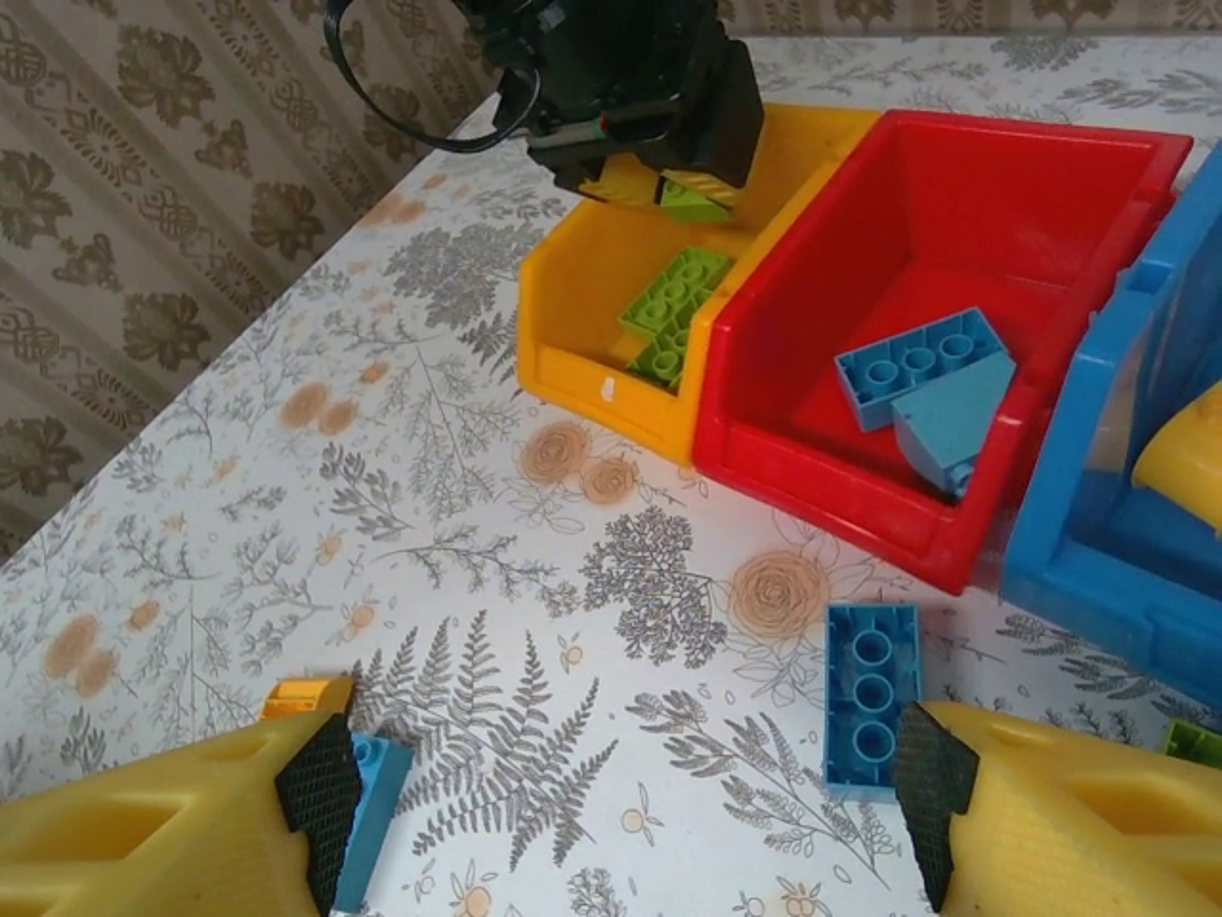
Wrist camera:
Query: If you kept only the pixel columns with index above width / 2, would the red bin at (898, 249) still be visible?
Result: yes
Query: To back away from the loose blue brick at (871, 692), should the gripper move toward the left or right side of the image?
Result: left
Query: Does hugging the right side of the frame give more or less clearance from the loose blue brick at (871, 692) than hugging the left side?
Result: less
